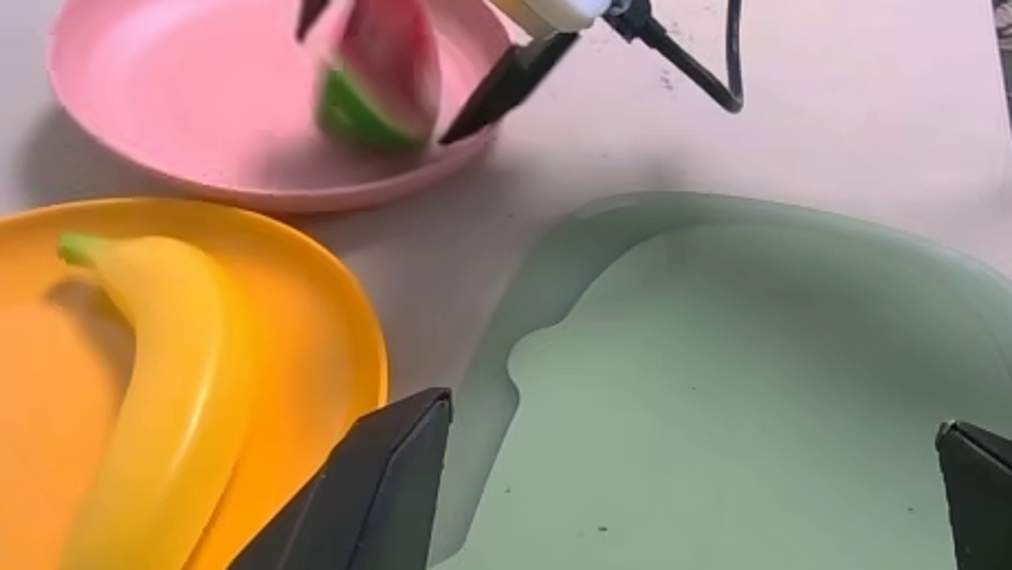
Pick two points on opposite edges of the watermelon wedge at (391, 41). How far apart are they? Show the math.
True span ≈ 4.0 cm
Opposite edges: (343, 30), (437, 53)
Apparent span = sqrt((437 - 343)^2 + (53 - 30)^2) = 97 px
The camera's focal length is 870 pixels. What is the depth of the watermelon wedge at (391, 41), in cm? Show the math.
Depth = focal length * true span / apparent span = 870 * 4.0 / 97 = 35.9 cm
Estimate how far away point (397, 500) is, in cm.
10.1
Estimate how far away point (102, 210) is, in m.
0.335
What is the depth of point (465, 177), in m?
0.394
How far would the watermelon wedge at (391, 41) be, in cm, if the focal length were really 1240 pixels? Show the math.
Depth = focal length * true span / apparent span = 1240 * 4.0 / 97 = 51.1 cm
